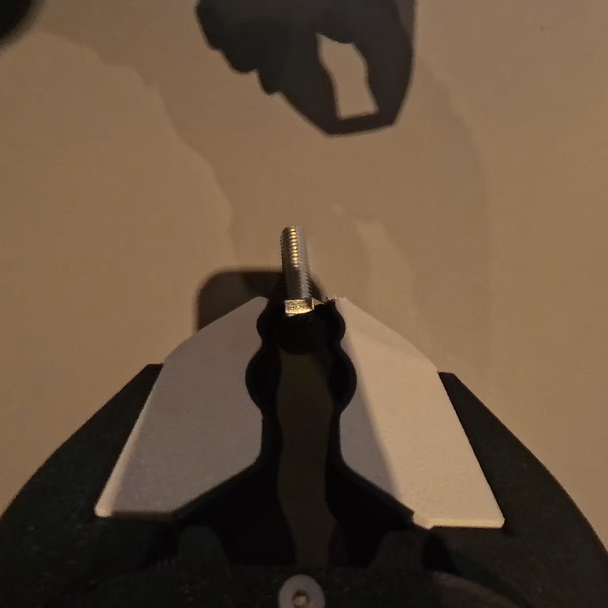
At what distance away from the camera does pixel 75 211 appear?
0.534 ft

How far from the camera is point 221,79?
177 millimetres

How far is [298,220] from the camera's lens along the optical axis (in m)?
0.16

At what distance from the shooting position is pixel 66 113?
0.573 feet

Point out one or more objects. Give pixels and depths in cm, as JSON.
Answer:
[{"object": "tan table", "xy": [588, 315], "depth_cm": 14.6}, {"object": "bolt", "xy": [295, 264], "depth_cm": 14.4}]

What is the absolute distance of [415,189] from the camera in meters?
0.16

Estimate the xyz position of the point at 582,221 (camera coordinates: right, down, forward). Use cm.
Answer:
(10.8, -3.1, 15.5)

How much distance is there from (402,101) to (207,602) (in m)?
0.18

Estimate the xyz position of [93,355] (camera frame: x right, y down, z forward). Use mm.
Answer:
(-81, 20, 147)

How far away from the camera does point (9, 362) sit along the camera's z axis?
5.80 inches

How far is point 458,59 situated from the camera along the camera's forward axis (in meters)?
0.18

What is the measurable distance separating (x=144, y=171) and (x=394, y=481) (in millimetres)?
156

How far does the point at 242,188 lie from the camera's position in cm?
16.3

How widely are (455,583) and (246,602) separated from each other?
2.8 centimetres
